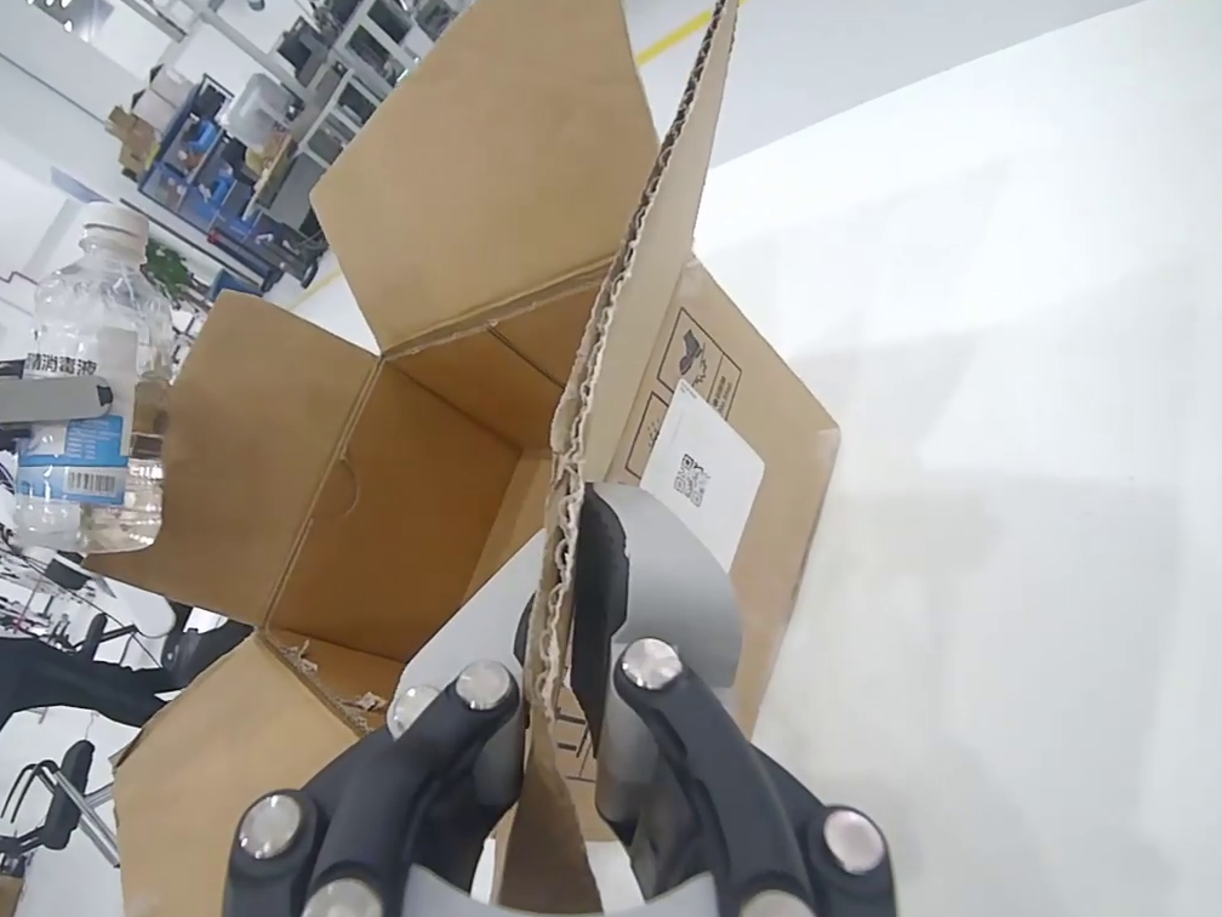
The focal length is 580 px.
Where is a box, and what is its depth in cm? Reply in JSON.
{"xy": [506, 218], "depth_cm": 26.3}
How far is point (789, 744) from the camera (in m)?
0.275
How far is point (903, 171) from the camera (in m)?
0.355
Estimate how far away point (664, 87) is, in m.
1.878
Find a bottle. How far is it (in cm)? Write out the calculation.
Position in the image: (91, 480)
Edge pixels: (85, 552), (108, 204)
Apparent size = √((108 - 85)² + (552 - 204)²) = 349 px
Real size ≈ 18.5 cm
Depth = focal length · real size / apparent size = 580 · 18.5 / 349 = 30.7 cm
